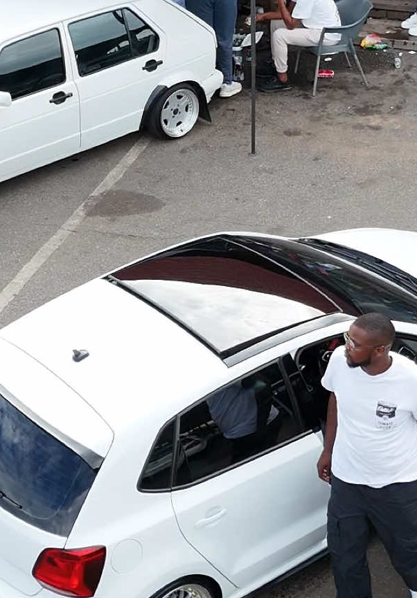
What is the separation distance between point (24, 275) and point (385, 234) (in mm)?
2670

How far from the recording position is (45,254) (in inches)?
337

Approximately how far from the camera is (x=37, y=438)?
16.2 ft

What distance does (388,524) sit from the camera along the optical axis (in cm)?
512

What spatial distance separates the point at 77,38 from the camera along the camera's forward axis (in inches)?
357

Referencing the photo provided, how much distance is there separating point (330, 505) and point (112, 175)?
5011mm

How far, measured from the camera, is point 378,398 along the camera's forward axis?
15.8ft

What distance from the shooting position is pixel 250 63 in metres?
11.2

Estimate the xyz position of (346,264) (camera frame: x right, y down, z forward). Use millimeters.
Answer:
(746, -186, 6288)

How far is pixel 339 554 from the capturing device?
17.1 ft

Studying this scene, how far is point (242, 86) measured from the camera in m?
11.1

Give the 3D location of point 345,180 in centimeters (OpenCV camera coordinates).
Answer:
(112, -96, 946)

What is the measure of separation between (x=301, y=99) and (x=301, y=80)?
47cm

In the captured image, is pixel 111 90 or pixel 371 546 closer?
pixel 371 546

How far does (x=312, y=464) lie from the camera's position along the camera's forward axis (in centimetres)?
539

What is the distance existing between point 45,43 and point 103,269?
194 cm

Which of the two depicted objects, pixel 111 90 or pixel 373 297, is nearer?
pixel 373 297

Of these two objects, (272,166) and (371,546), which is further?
(272,166)

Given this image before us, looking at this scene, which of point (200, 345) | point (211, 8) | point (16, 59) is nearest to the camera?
point (200, 345)

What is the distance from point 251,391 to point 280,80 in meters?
6.46

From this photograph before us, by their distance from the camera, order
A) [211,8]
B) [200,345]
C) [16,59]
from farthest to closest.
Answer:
[211,8]
[16,59]
[200,345]

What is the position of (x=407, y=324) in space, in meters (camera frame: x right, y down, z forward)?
(0.96, 0.12, 5.62)

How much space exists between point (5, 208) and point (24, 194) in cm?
28
